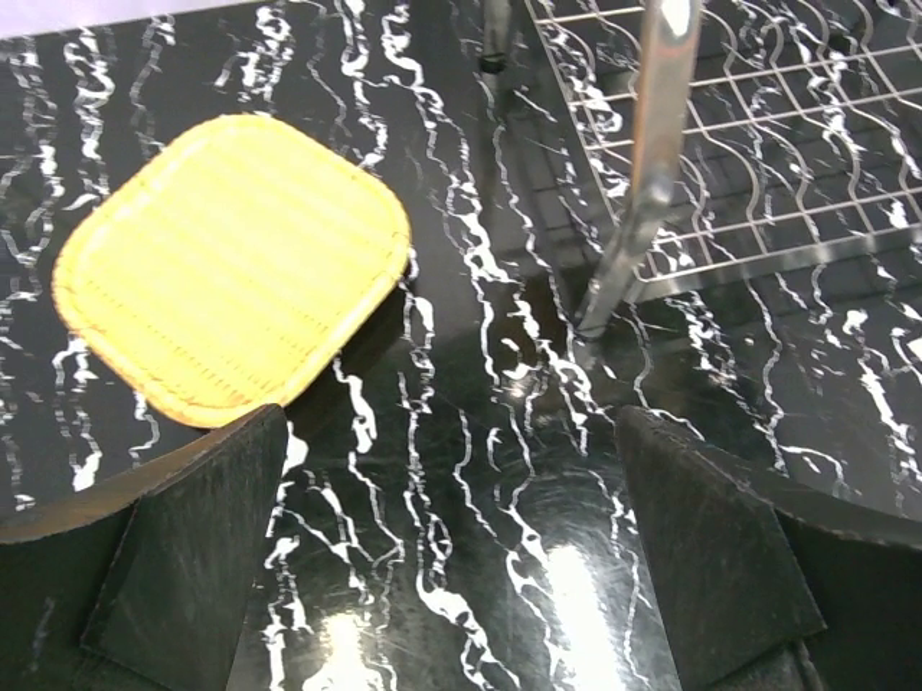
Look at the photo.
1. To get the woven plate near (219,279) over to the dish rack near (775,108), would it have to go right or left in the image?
right
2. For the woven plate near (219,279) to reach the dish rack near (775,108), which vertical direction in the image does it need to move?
up
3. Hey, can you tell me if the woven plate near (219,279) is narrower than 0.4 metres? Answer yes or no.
yes
